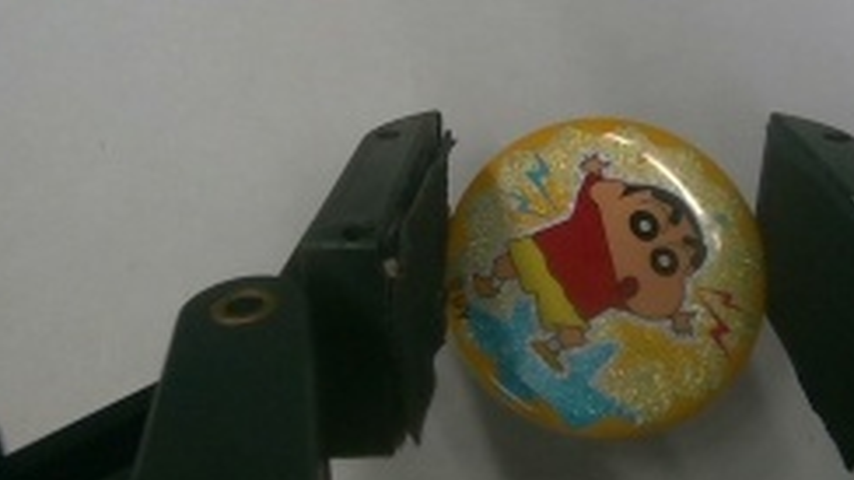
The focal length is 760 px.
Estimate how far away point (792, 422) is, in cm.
11.4
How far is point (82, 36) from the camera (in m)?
0.142
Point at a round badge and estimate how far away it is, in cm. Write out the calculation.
Position in the image: (603, 254)
Endpoints: (605, 120), (605, 436)
Apparent size = 436 - 120 = 316 px
Real size ~ 3.7 cm
Depth = focal length * real size / apparent size = 760 * 3.7 / 316 = 8.9 cm
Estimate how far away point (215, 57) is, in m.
0.141
